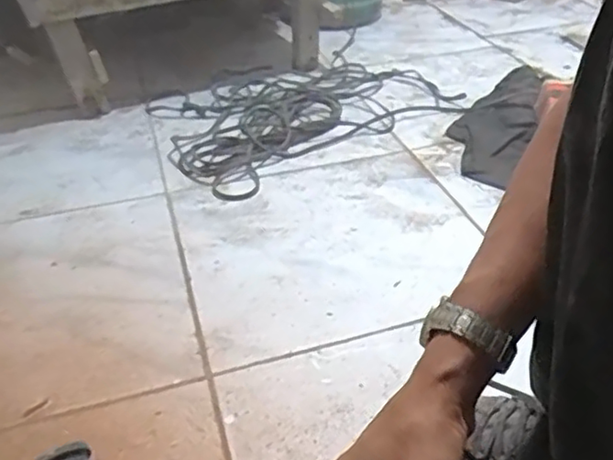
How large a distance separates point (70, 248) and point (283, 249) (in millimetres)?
280

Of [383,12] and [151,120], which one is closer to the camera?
[151,120]

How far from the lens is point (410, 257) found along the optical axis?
830 millimetres

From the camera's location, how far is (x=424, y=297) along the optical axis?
763mm

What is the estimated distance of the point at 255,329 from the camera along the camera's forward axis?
28.84 inches

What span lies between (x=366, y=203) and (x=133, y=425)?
46.1 cm

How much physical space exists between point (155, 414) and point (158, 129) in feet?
1.969

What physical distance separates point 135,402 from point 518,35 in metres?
1.258

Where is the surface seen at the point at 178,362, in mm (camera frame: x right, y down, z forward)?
(-137, 143, 695)

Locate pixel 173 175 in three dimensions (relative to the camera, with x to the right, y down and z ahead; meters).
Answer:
(-0.201, -0.083, 1.003)

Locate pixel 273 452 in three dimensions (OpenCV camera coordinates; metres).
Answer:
(-0.031, 0.211, 0.599)

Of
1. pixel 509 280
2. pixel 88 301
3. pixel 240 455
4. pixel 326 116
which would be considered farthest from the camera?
pixel 326 116

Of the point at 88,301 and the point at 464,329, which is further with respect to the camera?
the point at 88,301

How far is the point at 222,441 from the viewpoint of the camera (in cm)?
61.6

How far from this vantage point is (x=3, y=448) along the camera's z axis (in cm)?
60.5

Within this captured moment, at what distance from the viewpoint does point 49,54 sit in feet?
4.037

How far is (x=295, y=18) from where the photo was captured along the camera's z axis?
125.0 centimetres

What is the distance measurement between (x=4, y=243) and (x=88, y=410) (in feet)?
1.130

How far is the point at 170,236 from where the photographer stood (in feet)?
2.918

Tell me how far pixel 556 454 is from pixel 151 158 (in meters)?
0.808

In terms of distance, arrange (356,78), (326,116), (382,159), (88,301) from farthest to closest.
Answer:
(356,78), (326,116), (382,159), (88,301)

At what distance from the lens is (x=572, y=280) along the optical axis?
33.7 centimetres
